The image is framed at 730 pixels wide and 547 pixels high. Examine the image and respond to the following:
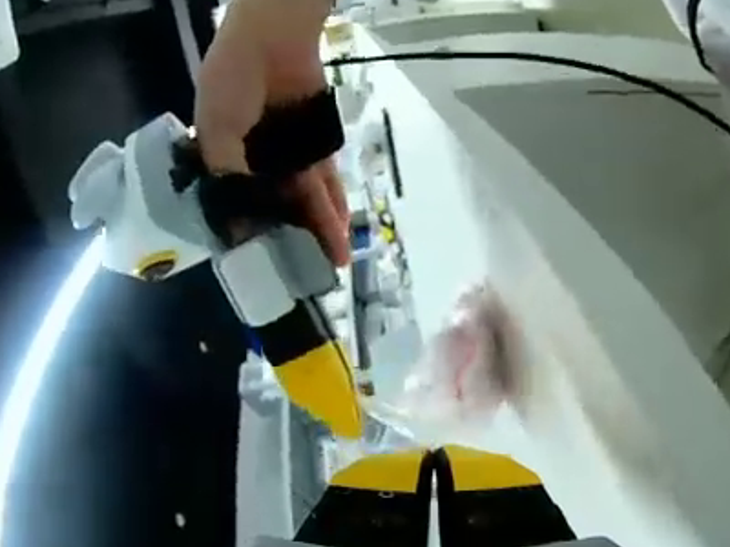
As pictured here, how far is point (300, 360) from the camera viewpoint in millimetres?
144

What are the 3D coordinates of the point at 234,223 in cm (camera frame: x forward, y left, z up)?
(14.8, 5.2, 2.0)

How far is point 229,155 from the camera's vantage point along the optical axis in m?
0.145

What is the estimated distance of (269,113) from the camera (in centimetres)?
16.5

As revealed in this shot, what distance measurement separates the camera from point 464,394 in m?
0.206

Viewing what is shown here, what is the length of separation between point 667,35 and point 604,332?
119.4 centimetres

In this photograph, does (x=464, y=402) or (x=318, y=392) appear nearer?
(x=318, y=392)

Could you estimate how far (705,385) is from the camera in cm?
8.3

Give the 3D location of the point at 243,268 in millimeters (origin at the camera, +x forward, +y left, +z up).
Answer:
(134, 43, 2)

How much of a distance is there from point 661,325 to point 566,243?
2.01 inches

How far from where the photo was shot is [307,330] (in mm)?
144

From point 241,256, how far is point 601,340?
0.126 metres

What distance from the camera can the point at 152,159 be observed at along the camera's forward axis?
0.142 metres

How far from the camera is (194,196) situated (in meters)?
0.149

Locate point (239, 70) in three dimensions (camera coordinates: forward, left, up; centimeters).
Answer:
(13.9, 5.5, 8.3)

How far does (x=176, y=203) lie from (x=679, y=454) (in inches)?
7.77

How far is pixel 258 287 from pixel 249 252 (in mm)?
13

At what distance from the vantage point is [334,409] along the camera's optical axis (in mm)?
151

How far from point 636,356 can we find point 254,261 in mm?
133

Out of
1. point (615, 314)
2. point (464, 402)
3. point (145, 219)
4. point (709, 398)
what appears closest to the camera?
point (709, 398)

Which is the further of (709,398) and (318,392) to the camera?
(318,392)

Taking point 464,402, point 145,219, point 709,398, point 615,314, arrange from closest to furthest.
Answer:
1. point 709,398
2. point 615,314
3. point 145,219
4. point 464,402
